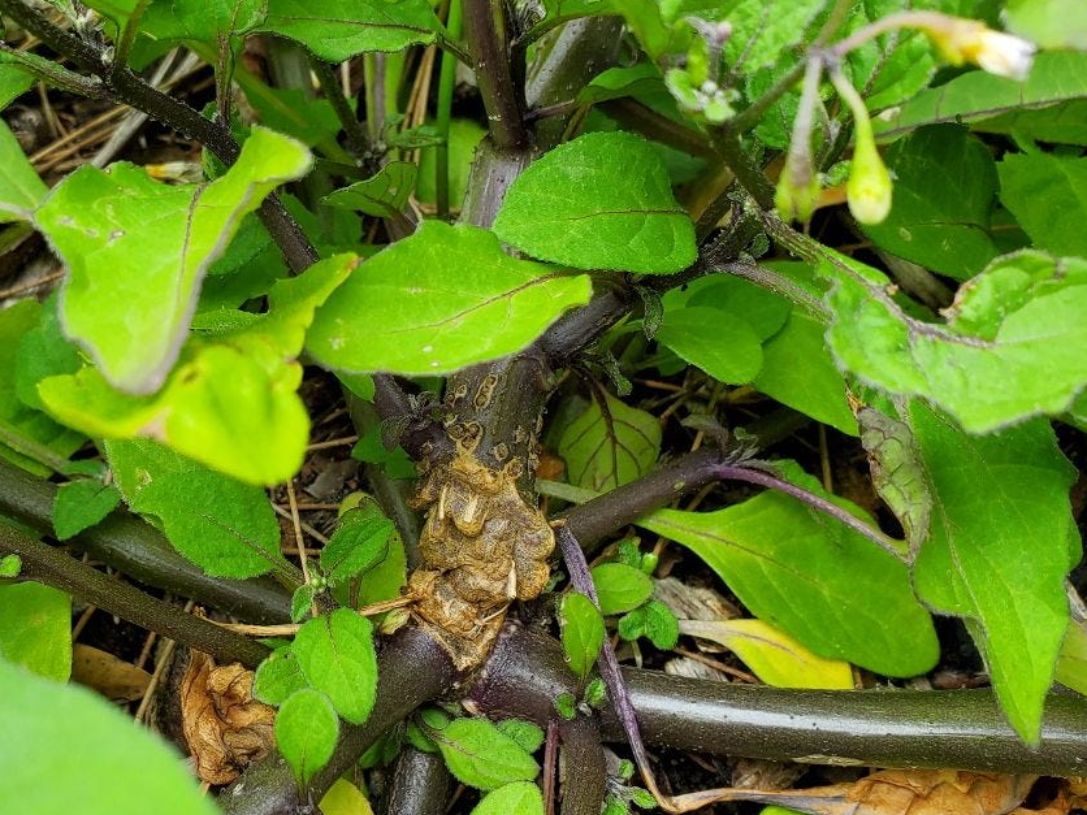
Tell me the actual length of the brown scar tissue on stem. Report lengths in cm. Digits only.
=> 3.6
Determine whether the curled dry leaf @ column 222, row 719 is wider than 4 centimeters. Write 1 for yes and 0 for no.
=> 0
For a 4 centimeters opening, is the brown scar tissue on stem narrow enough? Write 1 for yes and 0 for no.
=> 1
